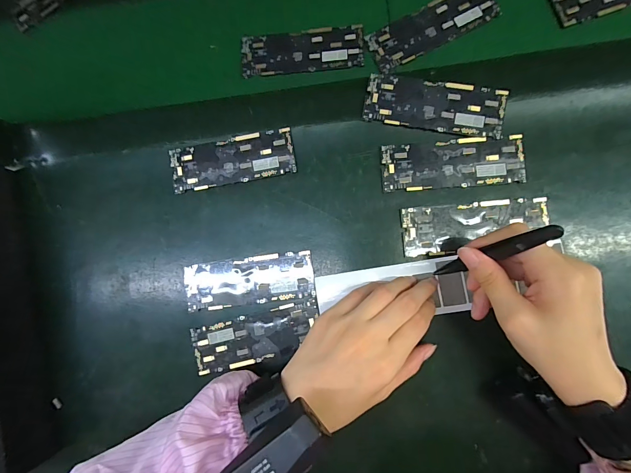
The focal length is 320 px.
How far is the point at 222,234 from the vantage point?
1.027 ft

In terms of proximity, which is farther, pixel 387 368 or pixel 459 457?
pixel 459 457

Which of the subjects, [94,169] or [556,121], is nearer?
[556,121]

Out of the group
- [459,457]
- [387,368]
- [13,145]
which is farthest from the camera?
[13,145]

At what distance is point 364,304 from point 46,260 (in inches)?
12.90

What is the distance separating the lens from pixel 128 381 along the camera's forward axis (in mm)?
315

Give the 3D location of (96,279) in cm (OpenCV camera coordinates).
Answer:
(-22.3, 4.4, 32.4)

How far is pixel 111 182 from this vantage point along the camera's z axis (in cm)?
32.8

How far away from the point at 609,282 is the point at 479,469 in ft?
0.638

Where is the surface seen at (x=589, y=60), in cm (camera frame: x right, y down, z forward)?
(24.0, -15.5, 27.8)

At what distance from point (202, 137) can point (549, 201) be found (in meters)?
0.329

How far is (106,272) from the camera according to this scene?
1.061 feet

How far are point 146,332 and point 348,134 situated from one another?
0.907 ft

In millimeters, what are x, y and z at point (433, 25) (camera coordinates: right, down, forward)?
(114, -204, 307)

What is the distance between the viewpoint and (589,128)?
11.13 inches

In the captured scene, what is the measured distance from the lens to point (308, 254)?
0.301 m

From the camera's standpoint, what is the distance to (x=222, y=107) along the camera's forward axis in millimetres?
318

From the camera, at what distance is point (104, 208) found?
0.330 meters

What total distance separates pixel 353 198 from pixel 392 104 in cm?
9.4

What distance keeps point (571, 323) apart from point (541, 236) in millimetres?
55

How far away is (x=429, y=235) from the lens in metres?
0.289

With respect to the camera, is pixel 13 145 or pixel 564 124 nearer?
pixel 564 124

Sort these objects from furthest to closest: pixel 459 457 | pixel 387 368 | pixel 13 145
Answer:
pixel 13 145 > pixel 459 457 > pixel 387 368
